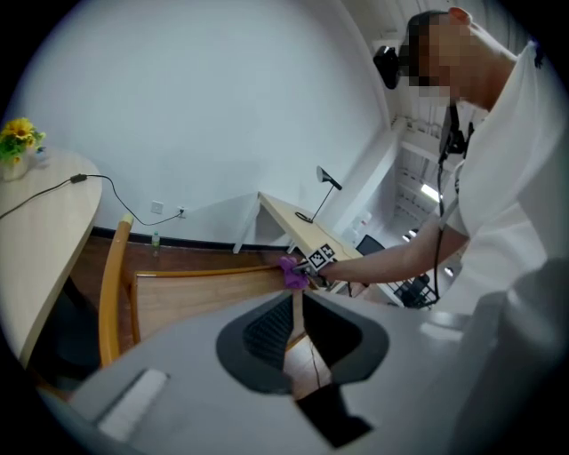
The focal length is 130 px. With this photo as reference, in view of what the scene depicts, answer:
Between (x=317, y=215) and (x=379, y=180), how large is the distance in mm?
1302

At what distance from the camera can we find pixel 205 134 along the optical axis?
0.665m

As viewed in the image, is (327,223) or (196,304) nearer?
(196,304)

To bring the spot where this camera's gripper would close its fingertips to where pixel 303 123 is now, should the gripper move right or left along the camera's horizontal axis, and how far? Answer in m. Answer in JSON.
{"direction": "right", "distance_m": 0.122}

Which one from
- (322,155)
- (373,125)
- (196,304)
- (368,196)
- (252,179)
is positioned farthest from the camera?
(368,196)

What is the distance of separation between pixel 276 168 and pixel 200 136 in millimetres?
643

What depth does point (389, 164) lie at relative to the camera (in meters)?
1.924

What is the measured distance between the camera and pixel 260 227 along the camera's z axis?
141.5cm

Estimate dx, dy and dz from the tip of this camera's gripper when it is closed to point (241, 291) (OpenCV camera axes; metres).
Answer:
(-0.150, 0.148, 0.261)

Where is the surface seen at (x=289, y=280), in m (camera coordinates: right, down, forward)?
(0.005, 0.233, 0.537)

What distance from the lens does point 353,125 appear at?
127.3cm

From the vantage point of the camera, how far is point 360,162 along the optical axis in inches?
70.75

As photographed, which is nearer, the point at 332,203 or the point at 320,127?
the point at 320,127

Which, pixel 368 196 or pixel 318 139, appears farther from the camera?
pixel 368 196

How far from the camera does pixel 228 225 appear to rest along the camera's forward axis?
1175 mm

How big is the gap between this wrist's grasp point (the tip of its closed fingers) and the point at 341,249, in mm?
1069

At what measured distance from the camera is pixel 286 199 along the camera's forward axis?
140.0 centimetres

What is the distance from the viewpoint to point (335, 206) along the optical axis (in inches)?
77.79

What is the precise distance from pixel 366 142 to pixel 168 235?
256.1 centimetres

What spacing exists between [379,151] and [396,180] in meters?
2.434

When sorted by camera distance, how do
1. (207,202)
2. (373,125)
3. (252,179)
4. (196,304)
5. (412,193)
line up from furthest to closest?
(412,193)
(373,125)
(252,179)
(207,202)
(196,304)

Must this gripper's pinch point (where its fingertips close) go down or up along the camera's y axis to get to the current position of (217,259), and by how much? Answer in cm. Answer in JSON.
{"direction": "down", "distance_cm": 27.1}

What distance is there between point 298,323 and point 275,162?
110.8cm

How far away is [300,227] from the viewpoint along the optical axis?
3.096 feet

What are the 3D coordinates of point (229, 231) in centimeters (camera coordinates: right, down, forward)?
(-55.9, 6.4, 122.3)

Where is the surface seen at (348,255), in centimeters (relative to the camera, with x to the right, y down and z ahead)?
(48.7, 25.0, 102.5)

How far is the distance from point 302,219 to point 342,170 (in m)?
1.043
